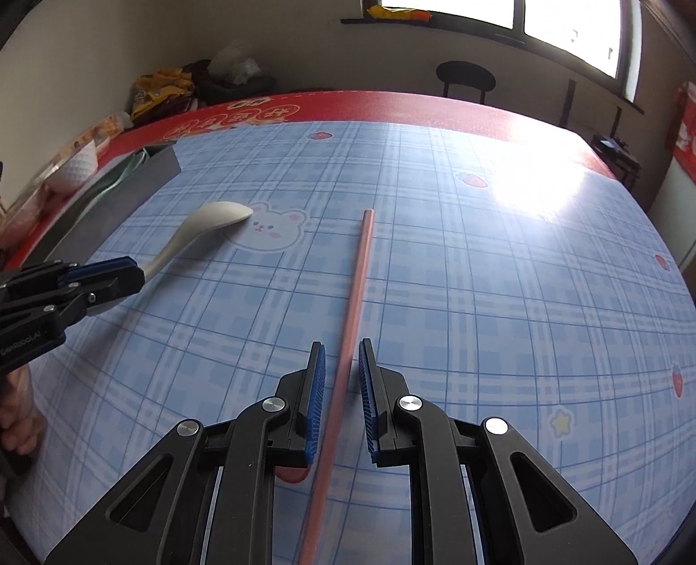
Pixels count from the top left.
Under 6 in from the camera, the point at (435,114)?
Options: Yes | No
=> No
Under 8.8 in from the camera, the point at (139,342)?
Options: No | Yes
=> Yes
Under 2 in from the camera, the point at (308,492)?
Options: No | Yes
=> No
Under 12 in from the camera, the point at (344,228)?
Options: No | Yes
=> Yes
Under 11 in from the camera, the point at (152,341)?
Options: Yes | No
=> Yes
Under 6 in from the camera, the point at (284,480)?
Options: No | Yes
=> Yes
